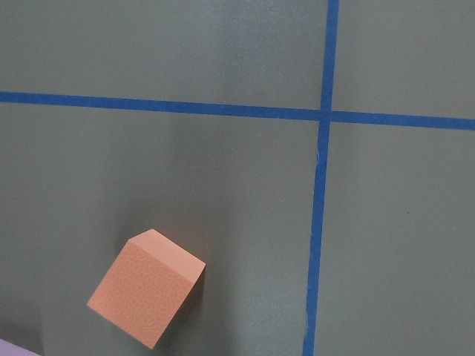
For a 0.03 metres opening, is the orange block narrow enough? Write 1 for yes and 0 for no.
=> 0
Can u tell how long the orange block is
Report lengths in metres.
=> 0.084 metres
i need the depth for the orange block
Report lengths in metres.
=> 0.251 metres
